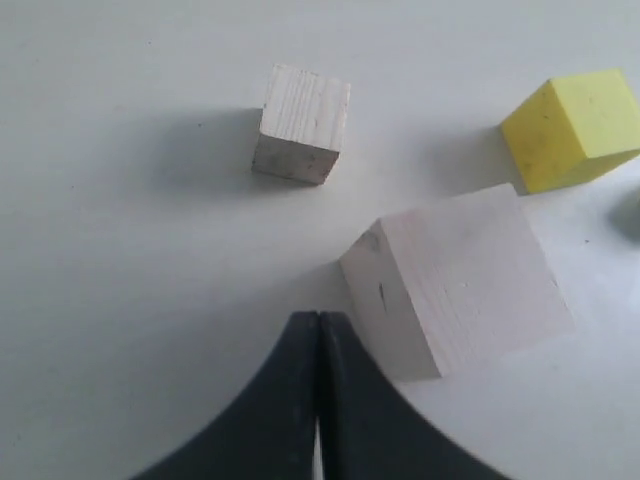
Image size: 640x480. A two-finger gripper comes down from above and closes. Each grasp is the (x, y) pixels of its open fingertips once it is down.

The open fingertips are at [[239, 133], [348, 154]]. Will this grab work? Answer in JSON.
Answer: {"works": true}

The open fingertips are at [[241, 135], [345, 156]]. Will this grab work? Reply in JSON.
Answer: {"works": true}

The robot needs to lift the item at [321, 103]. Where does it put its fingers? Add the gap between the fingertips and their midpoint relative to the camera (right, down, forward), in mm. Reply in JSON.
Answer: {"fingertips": [[242, 119], [349, 145]], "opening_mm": 70, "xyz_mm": [-14, -55, 316]}

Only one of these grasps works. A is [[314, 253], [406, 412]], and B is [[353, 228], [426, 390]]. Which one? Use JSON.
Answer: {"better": "B", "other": "slips"}

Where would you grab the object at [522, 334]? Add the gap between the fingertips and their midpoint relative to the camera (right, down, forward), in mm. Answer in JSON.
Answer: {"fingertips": [[366, 222], [425, 388]], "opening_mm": 90, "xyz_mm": [40, 44, 259]}

